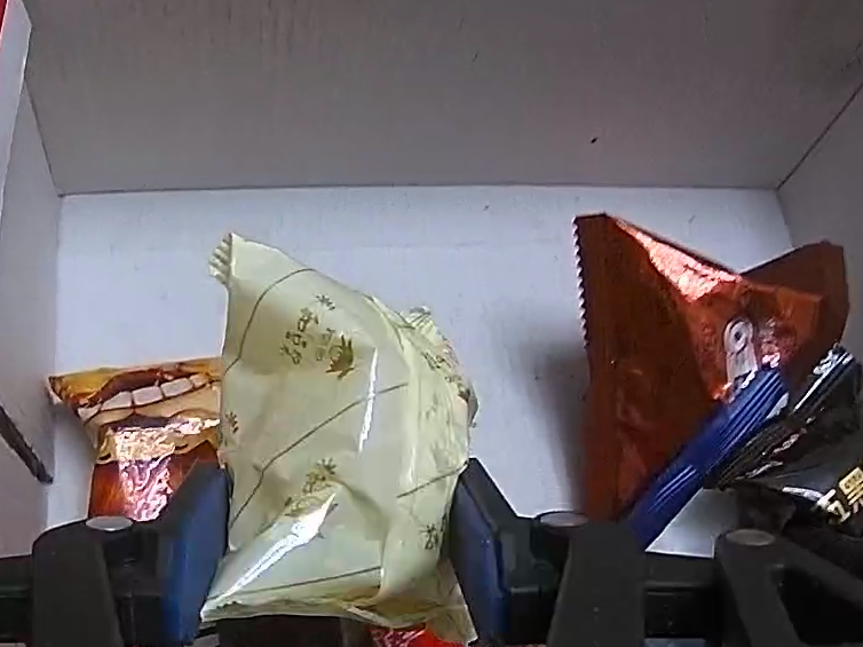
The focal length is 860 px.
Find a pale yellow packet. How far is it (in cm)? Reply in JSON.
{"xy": [347, 401], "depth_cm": 13.8}
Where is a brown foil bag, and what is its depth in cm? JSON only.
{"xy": [678, 328], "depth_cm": 21.2}
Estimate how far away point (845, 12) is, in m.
0.225
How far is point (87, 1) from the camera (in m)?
0.205
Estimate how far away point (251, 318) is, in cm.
14.9
